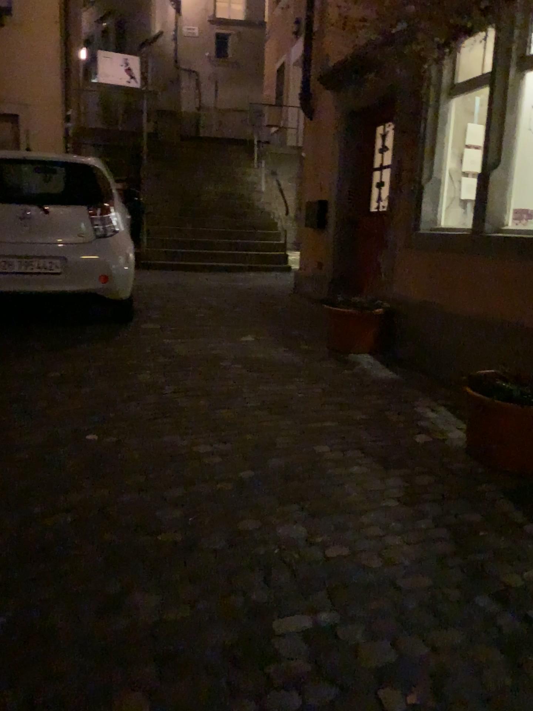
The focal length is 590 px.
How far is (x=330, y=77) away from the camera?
416cm

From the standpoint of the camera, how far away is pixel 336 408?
3.49m

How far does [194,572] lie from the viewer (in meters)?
2.01

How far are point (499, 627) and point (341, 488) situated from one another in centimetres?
91

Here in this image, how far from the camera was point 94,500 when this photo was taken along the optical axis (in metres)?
2.44

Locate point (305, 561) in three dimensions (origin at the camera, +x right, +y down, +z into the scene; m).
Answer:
(0.14, 0.75, 2.09)

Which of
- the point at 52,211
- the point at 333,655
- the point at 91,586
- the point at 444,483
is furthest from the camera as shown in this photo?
the point at 52,211

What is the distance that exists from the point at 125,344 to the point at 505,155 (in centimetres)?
296

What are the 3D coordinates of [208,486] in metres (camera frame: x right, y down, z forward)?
(-0.25, 0.60, 2.57)

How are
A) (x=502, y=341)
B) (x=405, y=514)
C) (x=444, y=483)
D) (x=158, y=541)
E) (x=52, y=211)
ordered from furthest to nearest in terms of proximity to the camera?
(x=52, y=211) → (x=502, y=341) → (x=444, y=483) → (x=405, y=514) → (x=158, y=541)

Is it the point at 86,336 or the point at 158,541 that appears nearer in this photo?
the point at 158,541

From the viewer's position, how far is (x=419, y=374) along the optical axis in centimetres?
414

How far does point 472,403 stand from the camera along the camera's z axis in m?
2.82

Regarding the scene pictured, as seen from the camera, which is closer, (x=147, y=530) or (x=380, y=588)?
(x=380, y=588)

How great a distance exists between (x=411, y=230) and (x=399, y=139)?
69 centimetres

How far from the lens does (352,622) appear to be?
5.94 ft

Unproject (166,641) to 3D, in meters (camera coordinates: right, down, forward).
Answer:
(-0.29, 0.86, 1.72)

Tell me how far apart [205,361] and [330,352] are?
988 millimetres

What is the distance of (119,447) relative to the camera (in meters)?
2.91

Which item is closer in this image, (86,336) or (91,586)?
(91,586)

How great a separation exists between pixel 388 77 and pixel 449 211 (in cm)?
105

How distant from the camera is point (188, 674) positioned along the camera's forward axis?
5.30 ft

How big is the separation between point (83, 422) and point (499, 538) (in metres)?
2.13
